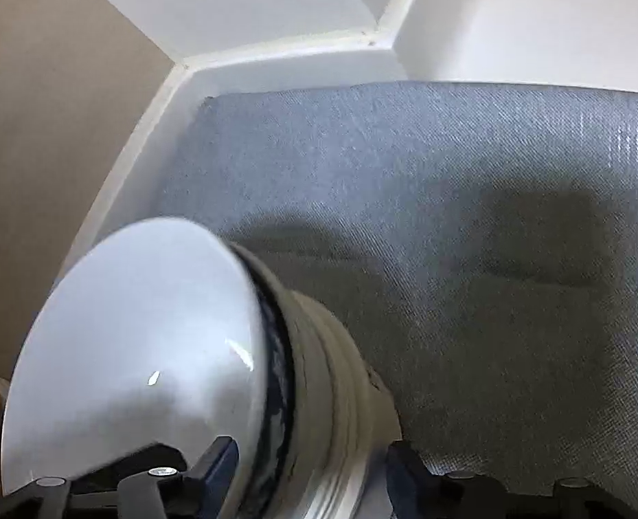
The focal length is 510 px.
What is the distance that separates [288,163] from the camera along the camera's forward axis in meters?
0.27

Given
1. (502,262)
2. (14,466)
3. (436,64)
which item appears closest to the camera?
(14,466)

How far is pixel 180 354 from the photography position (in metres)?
0.17

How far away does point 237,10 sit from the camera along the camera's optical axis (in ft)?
0.81

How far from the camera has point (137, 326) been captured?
17.1 centimetres

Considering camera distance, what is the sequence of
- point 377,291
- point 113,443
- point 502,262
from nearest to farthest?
point 113,443 < point 502,262 < point 377,291

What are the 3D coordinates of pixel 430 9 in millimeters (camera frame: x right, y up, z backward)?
(58, 133, -245)

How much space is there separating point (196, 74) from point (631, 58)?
248mm

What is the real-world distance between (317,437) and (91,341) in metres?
0.10

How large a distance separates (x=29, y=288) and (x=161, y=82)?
0.15 metres

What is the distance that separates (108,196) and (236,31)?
0.391 ft

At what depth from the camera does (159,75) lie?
0.994ft

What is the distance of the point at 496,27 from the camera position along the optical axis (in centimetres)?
26.5

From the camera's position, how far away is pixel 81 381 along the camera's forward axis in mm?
168

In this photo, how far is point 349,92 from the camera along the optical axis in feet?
0.85

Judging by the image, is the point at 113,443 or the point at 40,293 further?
the point at 40,293

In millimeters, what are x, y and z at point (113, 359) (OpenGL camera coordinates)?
(-74, -34, -172)

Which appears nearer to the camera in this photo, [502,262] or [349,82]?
[502,262]

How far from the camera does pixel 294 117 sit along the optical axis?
0.900 feet

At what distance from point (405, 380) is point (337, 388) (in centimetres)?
7.3

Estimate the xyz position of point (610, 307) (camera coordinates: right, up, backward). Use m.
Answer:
(0.106, -0.014, -0.166)

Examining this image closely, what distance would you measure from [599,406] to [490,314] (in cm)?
5.5

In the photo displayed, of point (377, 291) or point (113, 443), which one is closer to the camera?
point (113, 443)
